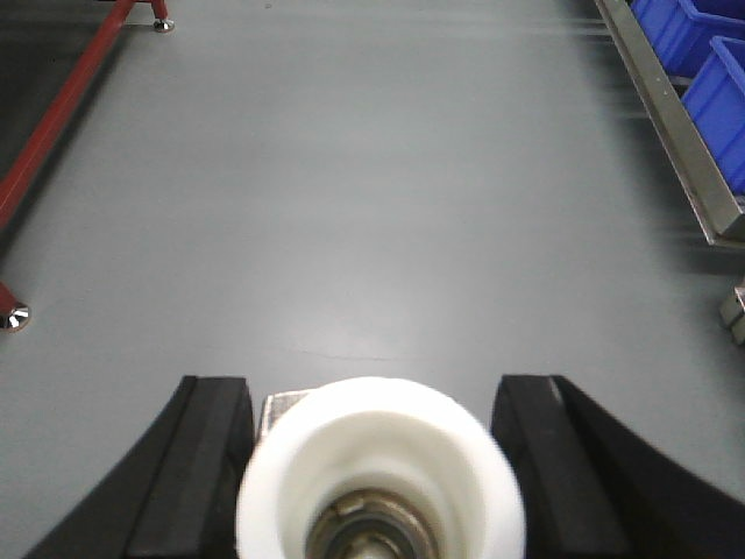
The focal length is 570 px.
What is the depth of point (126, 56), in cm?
200.8
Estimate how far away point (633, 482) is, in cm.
8.6
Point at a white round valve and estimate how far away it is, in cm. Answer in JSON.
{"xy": [376, 468], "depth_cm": 11.8}
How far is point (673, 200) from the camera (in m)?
1.615
